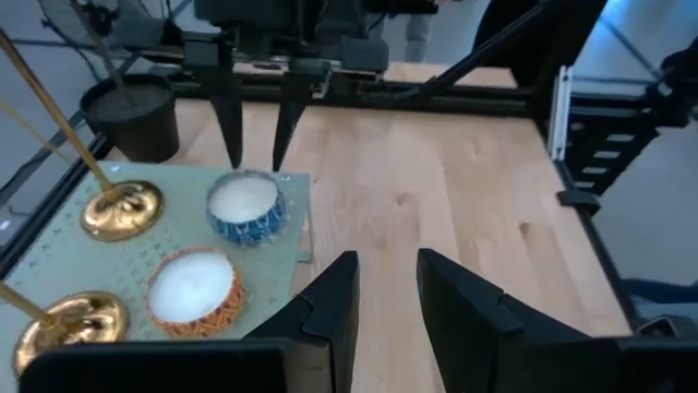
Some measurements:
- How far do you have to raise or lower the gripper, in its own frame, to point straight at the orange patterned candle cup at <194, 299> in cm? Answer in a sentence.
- On the wrist cam picture, the orange patterned candle cup at <194, 299> is away from where the fingers aim, vertically, by 8.3 cm down.
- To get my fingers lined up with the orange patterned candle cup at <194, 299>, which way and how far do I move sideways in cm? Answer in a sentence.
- For the fingers to line up with the orange patterned candle cup at <194, 299>, the hand should shift 11.2 cm left.
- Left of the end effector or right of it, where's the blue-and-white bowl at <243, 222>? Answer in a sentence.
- With respect to the fingers, the blue-and-white bowl at <243, 222> is located on the left.
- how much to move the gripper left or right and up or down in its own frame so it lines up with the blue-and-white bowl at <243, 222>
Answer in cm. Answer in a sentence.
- Aligning the claw with the blue-and-white bowl at <243, 222> in the gripper frame takes 9.3 cm left and 5.2 cm down.
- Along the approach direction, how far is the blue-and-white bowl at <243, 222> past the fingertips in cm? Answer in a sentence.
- Moving straight along its axis, the tool tip reaches the level of the blue-and-white bowl at <243, 222> after 14.9 cm.
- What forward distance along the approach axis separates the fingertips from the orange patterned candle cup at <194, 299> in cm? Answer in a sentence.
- Counting only the direction the gripper points, the orange patterned candle cup at <194, 299> is ahead of the jaw tips by 9.5 cm.
